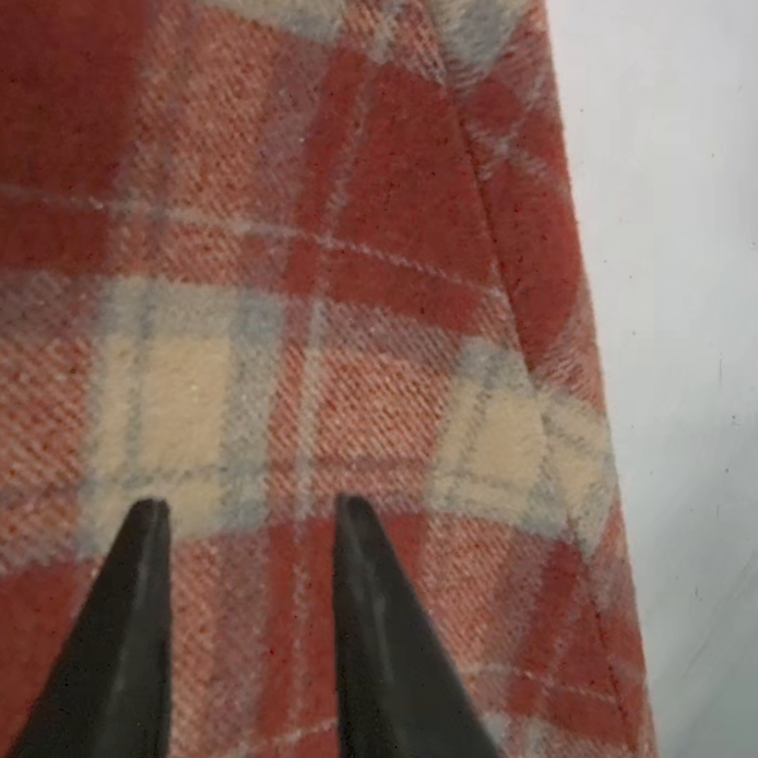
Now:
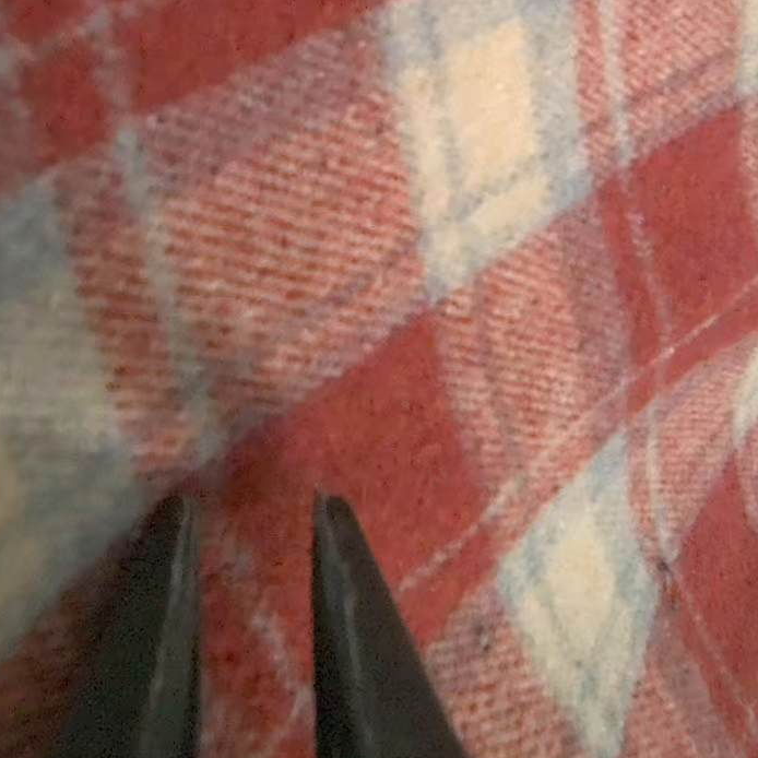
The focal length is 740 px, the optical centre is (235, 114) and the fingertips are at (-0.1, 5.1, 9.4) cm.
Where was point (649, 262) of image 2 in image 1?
[302, 625]
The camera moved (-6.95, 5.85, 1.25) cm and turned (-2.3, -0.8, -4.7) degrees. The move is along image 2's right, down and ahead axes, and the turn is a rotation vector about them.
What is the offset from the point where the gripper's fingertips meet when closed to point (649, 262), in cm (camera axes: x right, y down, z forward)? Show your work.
Match in image 1: (302, 625)
Lens distortion: small
Corrected for the turn = (302, 625) rotated by (2.3, 0.8, 4.7) degrees = (271, 587)
Shift in x = 271 - 649 = -378 px
Pixels from centre = 271 - 235 = 36 px
Depth = (focal length · move right - pixels from centre · move ahead) / shift = (740 · (-6.95) - 36 · 1.25) / (-378) = (-5143 - 45) / (-378) = -5188 / (-378) = 13.7 cm
Right of the camera ≈ 7.6 cm
Down from the camera ≈ 2.6 cm
Offset = (right, down, depth) - fingertips = (7.6, 2.6, 13.7) - (-0.1, 5.1, 9.4) = (7.7, -2.5, 4.3) cm
Would the fingertips close on that exact spot? no
